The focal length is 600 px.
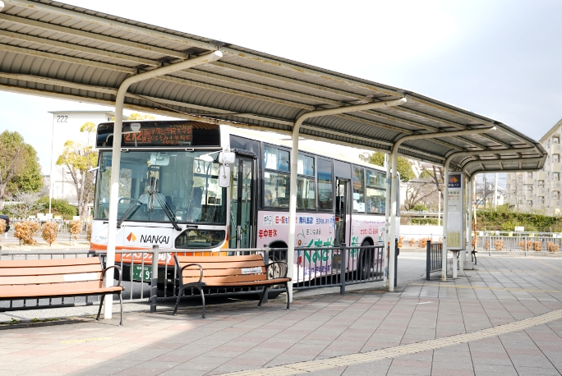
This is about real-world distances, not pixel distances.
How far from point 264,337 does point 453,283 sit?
8752mm

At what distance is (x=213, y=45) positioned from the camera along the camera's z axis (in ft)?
23.0

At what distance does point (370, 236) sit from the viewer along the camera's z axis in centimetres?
1711

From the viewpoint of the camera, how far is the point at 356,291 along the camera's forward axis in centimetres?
1289

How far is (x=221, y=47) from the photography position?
710 centimetres

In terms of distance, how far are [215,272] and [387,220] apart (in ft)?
16.2

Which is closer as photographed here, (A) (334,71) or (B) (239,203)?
(A) (334,71)

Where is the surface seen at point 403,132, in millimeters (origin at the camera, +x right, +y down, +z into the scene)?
(2534, -1144, 12430)

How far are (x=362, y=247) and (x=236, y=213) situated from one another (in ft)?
9.89

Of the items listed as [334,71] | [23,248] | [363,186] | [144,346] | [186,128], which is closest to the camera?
[144,346]

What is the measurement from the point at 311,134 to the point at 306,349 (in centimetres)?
540

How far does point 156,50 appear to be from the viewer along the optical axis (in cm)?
700

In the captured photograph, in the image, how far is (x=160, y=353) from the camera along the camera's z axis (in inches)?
243

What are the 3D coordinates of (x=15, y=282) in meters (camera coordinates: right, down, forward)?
(-3.24, 1.16, 7.34)

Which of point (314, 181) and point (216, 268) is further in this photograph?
point (314, 181)

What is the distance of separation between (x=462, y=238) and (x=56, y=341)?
11.8 metres

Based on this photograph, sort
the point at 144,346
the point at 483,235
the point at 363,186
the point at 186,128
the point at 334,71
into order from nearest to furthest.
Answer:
the point at 144,346 → the point at 334,71 → the point at 186,128 → the point at 363,186 → the point at 483,235

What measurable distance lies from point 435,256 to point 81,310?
9754 mm

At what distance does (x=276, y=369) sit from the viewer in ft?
18.4

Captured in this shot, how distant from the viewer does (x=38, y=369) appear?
17.8ft

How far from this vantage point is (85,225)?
3719cm

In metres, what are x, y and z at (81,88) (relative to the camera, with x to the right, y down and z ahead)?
(-2.60, -1.30, 7.87)

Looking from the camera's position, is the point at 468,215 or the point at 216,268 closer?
the point at 216,268
